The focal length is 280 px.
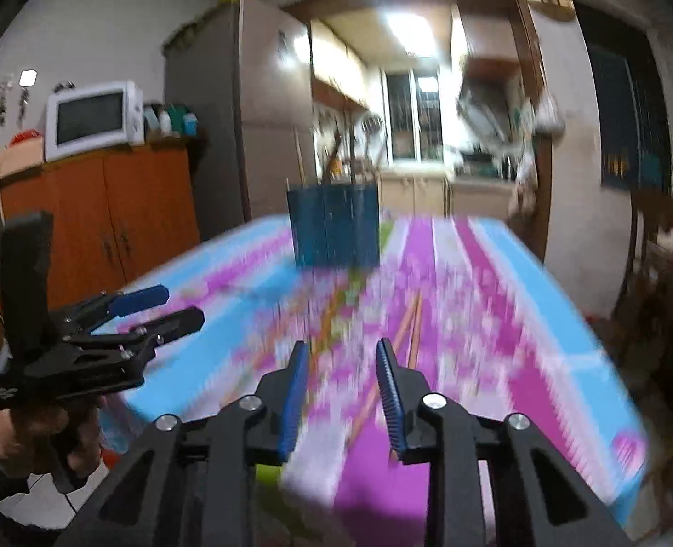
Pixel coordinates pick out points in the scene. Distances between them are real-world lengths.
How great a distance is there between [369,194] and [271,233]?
1.379 ft

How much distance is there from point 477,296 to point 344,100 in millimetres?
2989

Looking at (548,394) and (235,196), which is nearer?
(548,394)

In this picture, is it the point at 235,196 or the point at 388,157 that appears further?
the point at 388,157

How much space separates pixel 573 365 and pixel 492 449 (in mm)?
230

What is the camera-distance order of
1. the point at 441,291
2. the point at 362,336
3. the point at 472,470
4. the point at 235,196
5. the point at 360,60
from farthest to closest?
the point at 360,60
the point at 235,196
the point at 441,291
the point at 362,336
the point at 472,470

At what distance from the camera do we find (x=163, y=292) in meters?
0.217

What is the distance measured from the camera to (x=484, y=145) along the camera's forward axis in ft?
8.412

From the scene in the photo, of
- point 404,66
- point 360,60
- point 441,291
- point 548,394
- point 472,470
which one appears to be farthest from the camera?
point 404,66

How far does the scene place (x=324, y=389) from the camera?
0.220 meters

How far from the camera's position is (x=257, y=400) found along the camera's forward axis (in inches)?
2.93

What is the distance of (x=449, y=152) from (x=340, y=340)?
143.11 inches

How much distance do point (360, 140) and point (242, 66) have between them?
2.813m

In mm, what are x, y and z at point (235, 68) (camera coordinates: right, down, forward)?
(-416, -837, 871)

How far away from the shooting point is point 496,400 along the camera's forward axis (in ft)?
0.596

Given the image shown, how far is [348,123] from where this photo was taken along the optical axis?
11.135 ft

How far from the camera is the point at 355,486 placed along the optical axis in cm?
13.6

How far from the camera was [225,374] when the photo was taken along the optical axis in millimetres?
242

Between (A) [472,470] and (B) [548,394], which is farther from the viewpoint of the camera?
(B) [548,394]

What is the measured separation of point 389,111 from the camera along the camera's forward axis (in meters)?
3.283

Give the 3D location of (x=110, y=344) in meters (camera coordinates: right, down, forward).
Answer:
(-0.131, 0.040, 0.120)

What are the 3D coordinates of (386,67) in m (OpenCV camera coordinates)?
(0.647, -2.774, 3.010)

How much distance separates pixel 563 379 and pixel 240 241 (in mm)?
719
